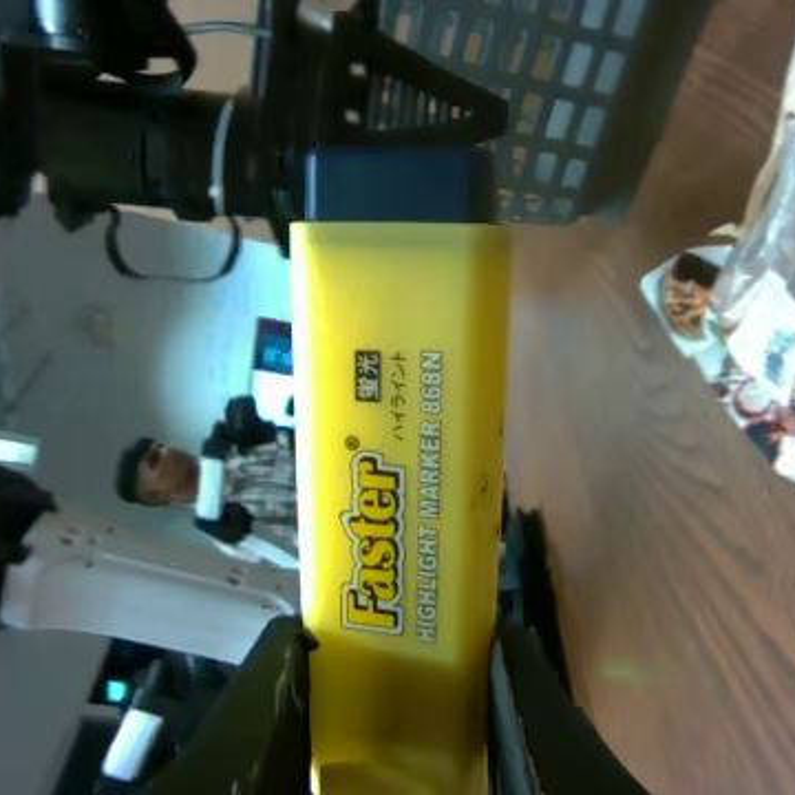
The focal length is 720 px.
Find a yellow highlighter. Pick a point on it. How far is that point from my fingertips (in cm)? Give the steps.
Where the fingertips would meet: at (409, 657), depth ≈ 9.5 cm
Yellow highlighter: at (400, 283), depth ≈ 7.8 cm
Ahead = object depth − fingertip depth = 7.8 − 9.5 = -1.7 cm
Right of the fingertips ≈ -0.1 cm
Down from the fingertips ≈ -4.7 cm
Total distance = √(ahead² + right² + down²) = √((-1.7)² + (-0.1)² + (-4.7)²) = 5.0 cm
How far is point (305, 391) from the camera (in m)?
0.082
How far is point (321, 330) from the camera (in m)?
0.080
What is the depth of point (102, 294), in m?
3.884
